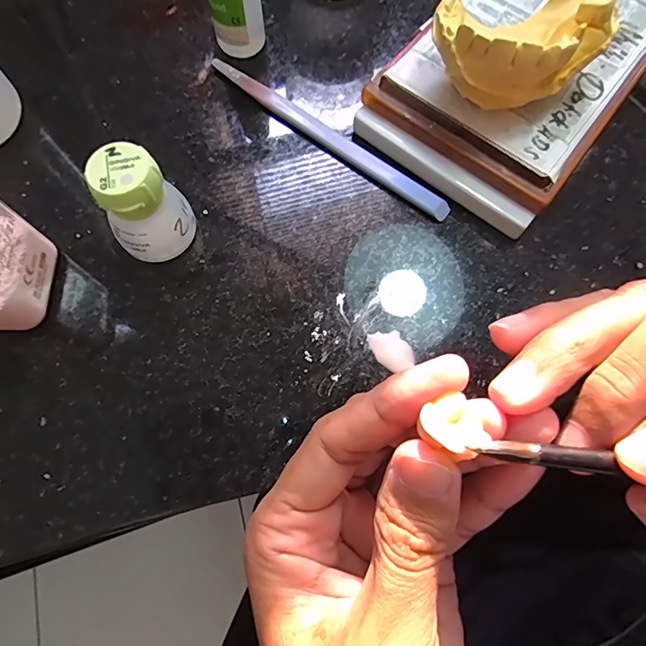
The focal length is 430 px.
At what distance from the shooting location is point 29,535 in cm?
15.6

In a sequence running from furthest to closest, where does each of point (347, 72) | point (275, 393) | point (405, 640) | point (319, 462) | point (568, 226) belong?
point (347, 72)
point (568, 226)
point (275, 393)
point (319, 462)
point (405, 640)

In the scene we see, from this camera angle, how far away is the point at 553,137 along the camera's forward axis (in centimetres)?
18.3

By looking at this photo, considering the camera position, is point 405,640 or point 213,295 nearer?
point 405,640

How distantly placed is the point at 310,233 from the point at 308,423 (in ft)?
0.276

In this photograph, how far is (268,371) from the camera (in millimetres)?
175

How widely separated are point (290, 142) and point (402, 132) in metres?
0.054

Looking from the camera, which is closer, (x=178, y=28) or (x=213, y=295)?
(x=213, y=295)

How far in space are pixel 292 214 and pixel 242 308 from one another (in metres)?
0.050

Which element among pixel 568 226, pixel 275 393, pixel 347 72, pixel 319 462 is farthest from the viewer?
pixel 347 72

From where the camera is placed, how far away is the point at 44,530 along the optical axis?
0.514 ft

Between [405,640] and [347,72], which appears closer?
[405,640]

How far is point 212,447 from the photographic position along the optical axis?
0.166 metres

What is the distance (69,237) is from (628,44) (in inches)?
10.73

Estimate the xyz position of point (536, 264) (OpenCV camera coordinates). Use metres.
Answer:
(0.095, -0.026, 0.191)

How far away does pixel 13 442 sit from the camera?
0.165 m

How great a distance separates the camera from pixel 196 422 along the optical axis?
16.9 centimetres

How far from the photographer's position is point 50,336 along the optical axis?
0.178 meters

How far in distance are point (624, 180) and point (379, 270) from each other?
12.8cm

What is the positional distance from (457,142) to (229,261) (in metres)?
0.113

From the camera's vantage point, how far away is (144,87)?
21.9cm

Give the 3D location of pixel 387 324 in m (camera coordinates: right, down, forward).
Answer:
(0.027, 0.001, 0.182)

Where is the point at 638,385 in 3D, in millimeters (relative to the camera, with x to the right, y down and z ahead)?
(72, 14, 97)
